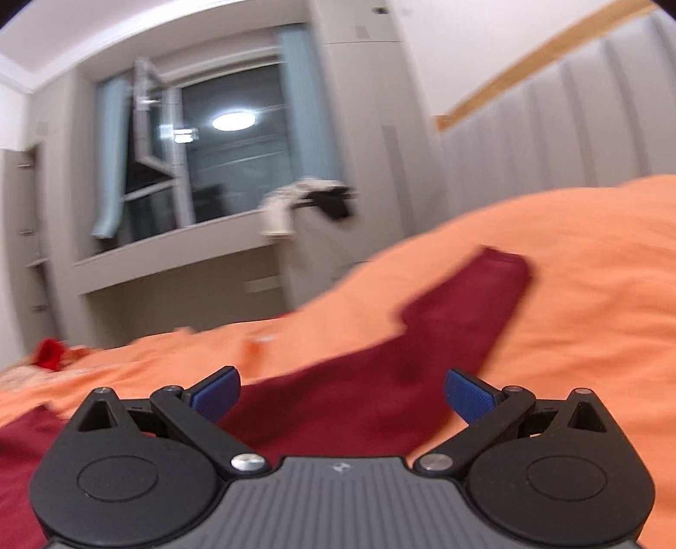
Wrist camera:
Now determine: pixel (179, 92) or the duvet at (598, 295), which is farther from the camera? Pixel (179, 92).
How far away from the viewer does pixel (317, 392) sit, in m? About 0.244 m.
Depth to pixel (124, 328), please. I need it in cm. About 200.1 cm.
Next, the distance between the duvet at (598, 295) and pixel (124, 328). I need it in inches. About 101.5 in.
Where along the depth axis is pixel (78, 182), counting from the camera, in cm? About 164.3 cm.
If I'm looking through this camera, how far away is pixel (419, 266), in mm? About 345 mm.
